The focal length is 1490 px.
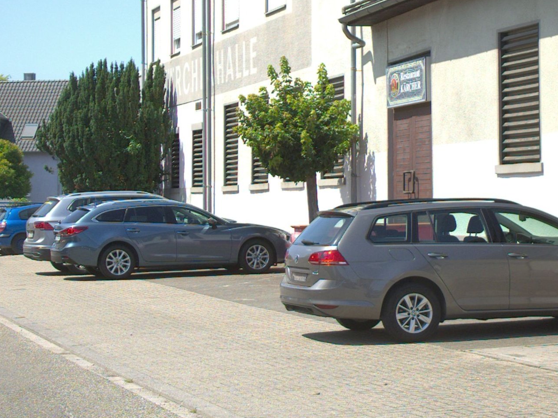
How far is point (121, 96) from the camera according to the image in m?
41.5

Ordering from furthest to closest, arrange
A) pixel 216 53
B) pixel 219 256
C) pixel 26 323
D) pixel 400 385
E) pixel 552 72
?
pixel 216 53 → pixel 219 256 → pixel 552 72 → pixel 26 323 → pixel 400 385

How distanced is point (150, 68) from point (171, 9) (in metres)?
3.65

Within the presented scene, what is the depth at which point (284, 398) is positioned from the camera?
38.3ft

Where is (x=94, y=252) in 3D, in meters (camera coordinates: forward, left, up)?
(27.95, 3.45, -0.80)

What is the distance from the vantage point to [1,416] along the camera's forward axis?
1074 centimetres

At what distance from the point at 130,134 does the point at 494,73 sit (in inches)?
752

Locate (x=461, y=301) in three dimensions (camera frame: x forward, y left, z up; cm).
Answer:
(1576, -192, -97)

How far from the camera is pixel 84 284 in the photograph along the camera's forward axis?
25.8 m

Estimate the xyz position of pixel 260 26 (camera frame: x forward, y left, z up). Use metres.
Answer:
(35.49, 0.43, 4.29)

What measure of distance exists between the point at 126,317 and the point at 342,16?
12.7 metres

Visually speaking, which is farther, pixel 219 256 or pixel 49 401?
pixel 219 256

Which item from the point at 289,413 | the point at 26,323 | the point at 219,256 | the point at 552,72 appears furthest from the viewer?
the point at 219,256

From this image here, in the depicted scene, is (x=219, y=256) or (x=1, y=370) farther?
(x=219, y=256)

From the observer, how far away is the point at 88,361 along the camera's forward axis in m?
14.7

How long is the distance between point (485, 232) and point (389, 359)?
2597mm

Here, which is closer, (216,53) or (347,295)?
(347,295)

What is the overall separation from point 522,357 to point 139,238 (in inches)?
593

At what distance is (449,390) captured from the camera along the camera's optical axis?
11944 mm

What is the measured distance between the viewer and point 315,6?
3170 cm

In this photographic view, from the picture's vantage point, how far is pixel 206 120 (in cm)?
4047

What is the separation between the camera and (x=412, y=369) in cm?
1338

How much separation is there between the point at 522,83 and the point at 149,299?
6.55 meters
